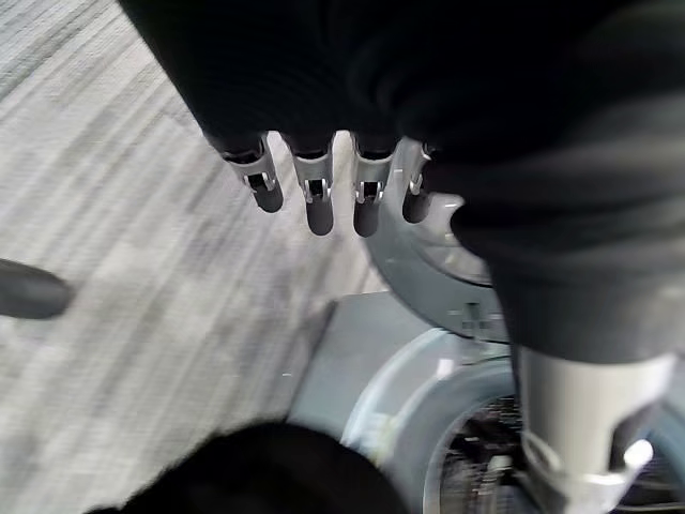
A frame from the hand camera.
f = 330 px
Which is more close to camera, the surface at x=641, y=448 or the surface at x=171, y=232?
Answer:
surface at x=641, y=448
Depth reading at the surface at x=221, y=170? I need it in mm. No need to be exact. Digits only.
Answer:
609
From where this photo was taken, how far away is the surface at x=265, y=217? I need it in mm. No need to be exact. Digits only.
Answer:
671
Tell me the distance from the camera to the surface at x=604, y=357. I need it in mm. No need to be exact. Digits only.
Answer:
66
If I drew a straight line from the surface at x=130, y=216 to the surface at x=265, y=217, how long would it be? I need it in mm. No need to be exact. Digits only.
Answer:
233
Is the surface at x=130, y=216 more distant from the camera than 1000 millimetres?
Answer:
no
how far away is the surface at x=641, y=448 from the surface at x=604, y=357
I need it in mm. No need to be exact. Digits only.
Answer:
34
